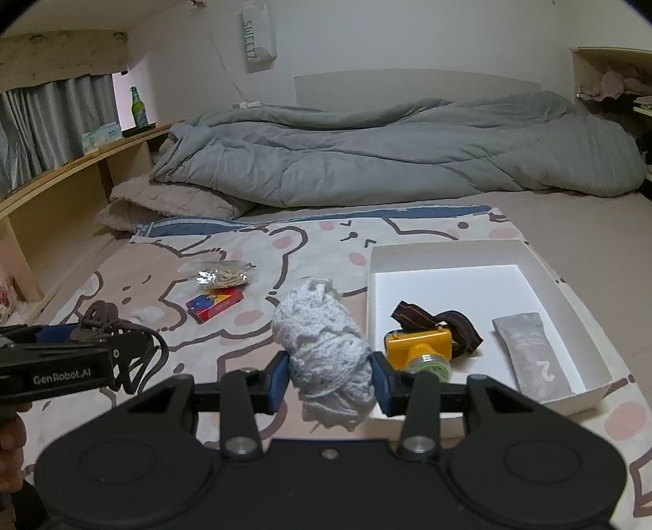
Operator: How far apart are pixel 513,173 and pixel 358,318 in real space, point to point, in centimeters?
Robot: I get 71.0 cm.
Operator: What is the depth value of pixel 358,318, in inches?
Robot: Maybe 16.6 in.
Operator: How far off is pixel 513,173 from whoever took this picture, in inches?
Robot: It's 29.5 in away.
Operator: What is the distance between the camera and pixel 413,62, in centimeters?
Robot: 101.3 cm, roughly.
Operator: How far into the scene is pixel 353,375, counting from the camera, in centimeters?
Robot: Roughly 12.3 cm from the viewpoint.
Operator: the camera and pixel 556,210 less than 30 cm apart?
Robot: Nope.
